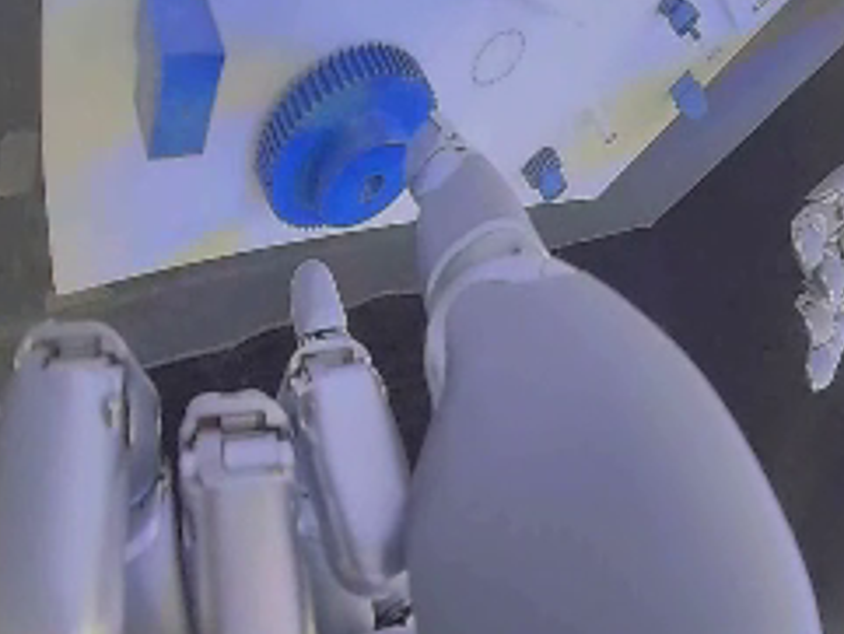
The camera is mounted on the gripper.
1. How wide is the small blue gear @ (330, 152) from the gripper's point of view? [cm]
5.3 cm.
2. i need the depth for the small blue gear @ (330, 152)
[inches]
4.9 in.
